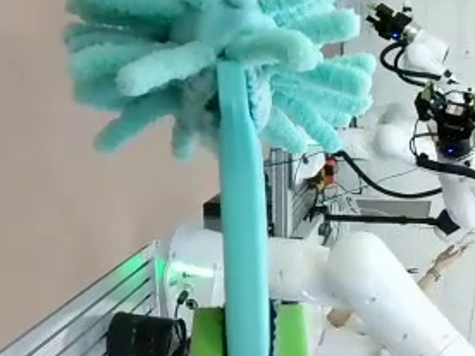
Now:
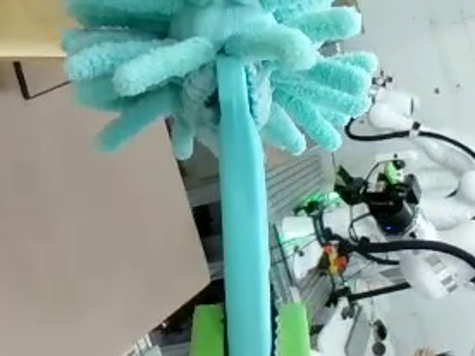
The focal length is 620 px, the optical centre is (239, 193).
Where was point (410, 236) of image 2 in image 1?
[465, 164]
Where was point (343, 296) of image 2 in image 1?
[320, 214]
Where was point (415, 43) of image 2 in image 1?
[437, 0]
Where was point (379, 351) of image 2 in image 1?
hidden
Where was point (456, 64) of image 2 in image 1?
[470, 31]
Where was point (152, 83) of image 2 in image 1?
moved
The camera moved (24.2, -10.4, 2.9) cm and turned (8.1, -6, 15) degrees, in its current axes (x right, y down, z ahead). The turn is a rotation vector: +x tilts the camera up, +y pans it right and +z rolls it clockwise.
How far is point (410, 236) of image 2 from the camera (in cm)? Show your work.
In image 1: (465, 164)
Lens distortion: too large to triangulate
Depth ≈ 110.6 cm
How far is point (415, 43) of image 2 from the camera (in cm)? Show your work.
In image 1: (437, 0)
Lens distortion: too large to triangulate
Depth ≈ 349.1 cm
